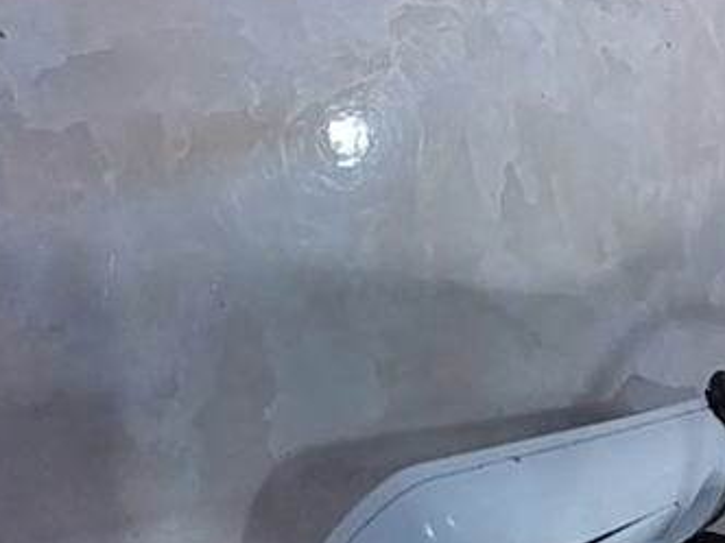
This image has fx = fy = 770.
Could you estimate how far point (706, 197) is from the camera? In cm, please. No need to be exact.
22 cm
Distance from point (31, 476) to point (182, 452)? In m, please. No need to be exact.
0.03 m
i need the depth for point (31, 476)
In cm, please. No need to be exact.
12 cm
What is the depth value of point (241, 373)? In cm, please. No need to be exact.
14 cm
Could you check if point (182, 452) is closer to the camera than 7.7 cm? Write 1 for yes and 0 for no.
0
